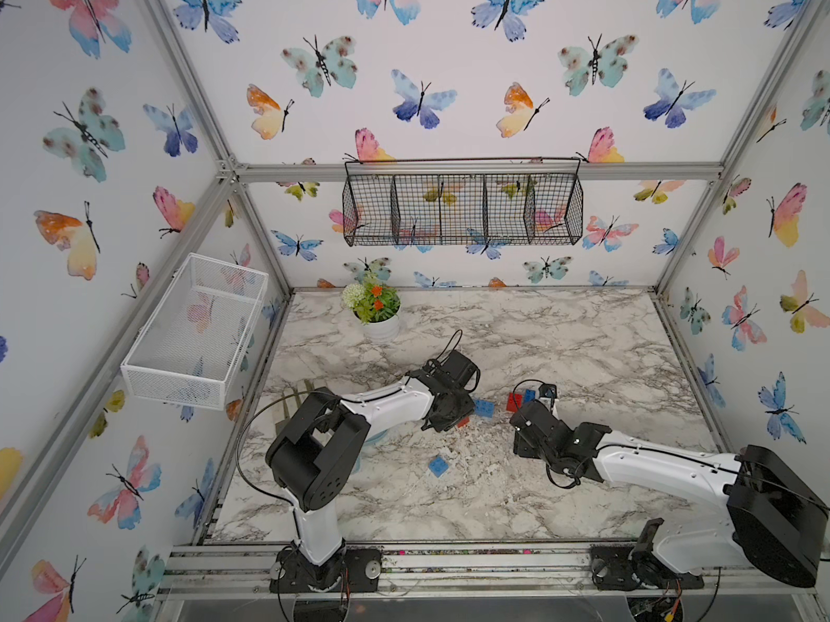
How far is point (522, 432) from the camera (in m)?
0.68
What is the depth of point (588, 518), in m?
0.82
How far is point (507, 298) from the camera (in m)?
1.21
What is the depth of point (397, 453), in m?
0.90
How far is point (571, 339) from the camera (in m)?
1.11
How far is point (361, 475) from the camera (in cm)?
87.1
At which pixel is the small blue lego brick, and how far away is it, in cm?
(438, 466), 87.2 cm
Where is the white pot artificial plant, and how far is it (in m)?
(378, 307), 0.992 m
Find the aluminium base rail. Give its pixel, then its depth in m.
(569, 563), 0.767 m
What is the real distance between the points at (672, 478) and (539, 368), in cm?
56.3
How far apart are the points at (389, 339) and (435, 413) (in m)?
0.44
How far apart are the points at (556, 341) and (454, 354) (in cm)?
44.6
